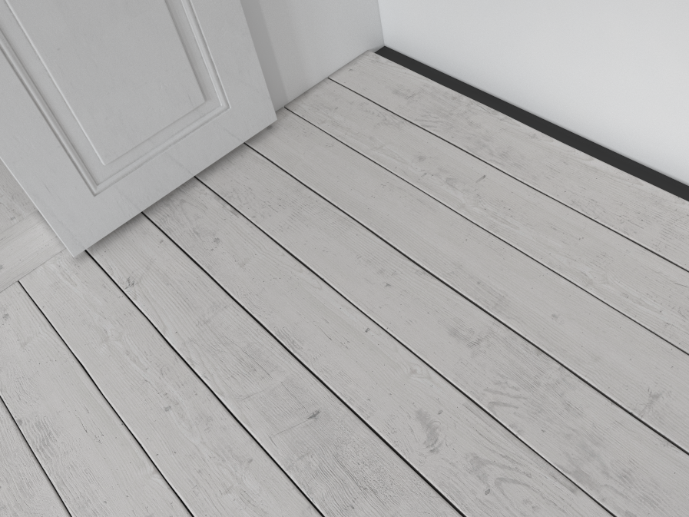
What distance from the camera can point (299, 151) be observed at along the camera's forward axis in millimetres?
1868

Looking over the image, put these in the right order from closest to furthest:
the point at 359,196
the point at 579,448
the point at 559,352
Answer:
the point at 579,448 → the point at 559,352 → the point at 359,196

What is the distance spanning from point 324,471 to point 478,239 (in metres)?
0.63

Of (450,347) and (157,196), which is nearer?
(450,347)

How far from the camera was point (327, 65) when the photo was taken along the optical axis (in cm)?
205

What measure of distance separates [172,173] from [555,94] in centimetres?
101

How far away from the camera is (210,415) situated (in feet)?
4.54

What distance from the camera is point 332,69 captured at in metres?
2.07

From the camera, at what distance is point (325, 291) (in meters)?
1.54

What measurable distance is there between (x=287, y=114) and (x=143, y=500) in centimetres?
114

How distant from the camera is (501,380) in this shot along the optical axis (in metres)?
1.32

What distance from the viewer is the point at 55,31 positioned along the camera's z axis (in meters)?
1.41

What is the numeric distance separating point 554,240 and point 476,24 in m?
0.65

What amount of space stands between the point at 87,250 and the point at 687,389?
1.42m

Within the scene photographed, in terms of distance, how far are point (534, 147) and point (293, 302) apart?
0.73 meters

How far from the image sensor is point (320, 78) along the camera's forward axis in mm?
2057

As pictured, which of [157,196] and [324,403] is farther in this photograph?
[157,196]

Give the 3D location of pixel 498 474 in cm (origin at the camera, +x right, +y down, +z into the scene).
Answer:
(27, 38, 120)

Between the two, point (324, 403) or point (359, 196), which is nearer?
point (324, 403)

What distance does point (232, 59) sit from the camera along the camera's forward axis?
68.2 inches

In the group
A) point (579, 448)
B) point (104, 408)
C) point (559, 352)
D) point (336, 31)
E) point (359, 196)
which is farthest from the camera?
point (336, 31)

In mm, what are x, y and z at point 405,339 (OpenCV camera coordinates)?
(128, 168, 1417)

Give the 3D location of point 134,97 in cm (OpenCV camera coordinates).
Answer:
(-50, -38, 160)
